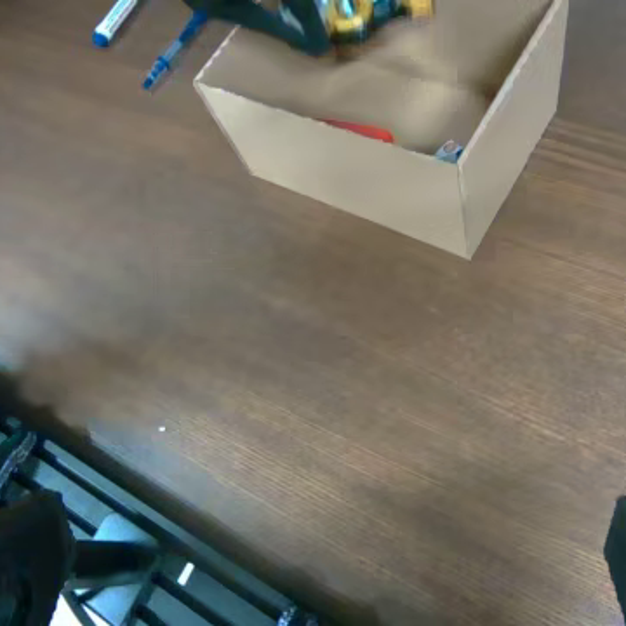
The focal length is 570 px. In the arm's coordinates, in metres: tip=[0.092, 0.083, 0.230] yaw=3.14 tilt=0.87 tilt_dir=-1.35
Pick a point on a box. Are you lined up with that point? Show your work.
Box: at (452, 77)
Spot straight below the gripper: (451, 545)
Offset right in the image ≈ 0.024 m
Offset up in the image ≈ 0.329 m
Image right, in the arm's axes = (cos(yaw), sin(yaw)) = (cos(3.14), sin(3.14)) = (-1.000, 0.002)
Image up, in the arm's axes = (-sin(yaw), cos(yaw)) = (-0.002, -1.000)
Move = offset right × image right + offset up × image up = 0.024 × (-1.000, 0.002) + 0.329 × (-0.002, -1.000) = (-0.025, -0.329) m
Goal = tip + move = (0.092, 0.083) + (-0.025, -0.329) = (0.067, -0.246) m
Distance to move = √((-0.025)² + (-0.329)²) = 0.330 m
Lined up (within 0.02 m)? 0.330 ≥ 0.02, so no
